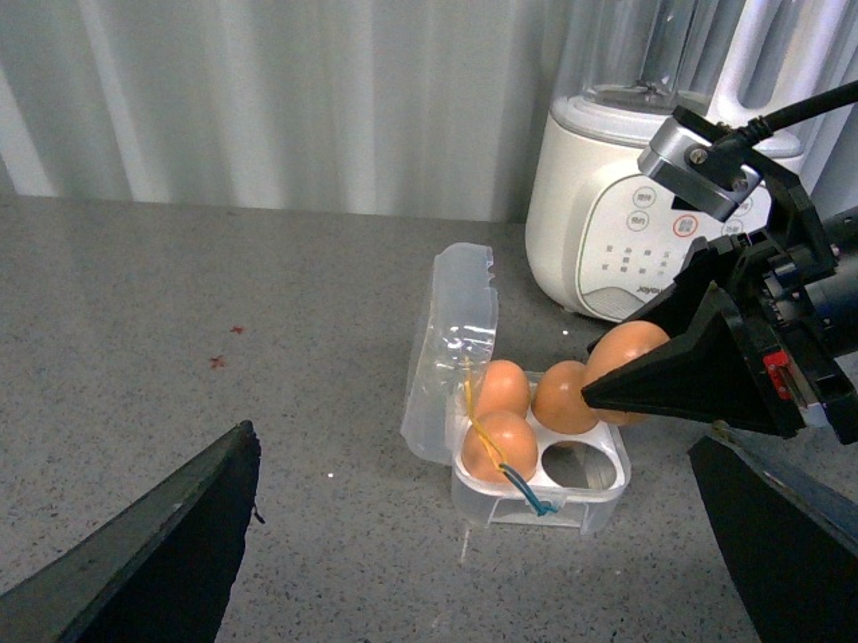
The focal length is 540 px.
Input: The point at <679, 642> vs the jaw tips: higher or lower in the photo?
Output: lower
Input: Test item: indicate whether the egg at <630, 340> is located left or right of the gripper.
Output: right
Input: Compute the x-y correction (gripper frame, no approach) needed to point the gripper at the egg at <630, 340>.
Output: right: 0.090 m, down: 0.066 m
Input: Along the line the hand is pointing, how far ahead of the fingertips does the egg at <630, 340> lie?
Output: 0.146 m
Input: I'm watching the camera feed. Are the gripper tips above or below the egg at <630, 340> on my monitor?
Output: below
